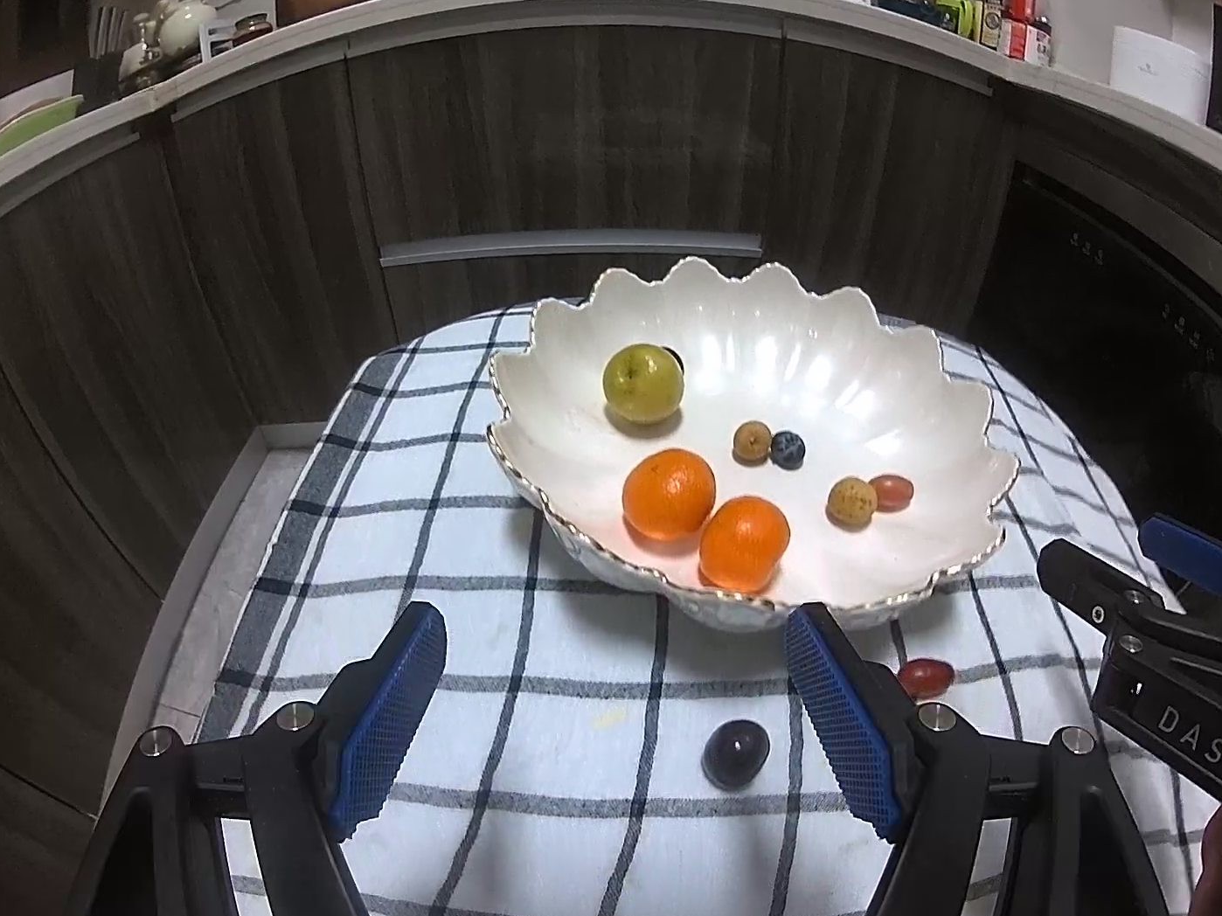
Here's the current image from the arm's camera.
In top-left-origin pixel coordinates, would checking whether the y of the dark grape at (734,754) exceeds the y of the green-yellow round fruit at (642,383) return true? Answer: yes
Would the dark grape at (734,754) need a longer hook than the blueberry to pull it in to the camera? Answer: no
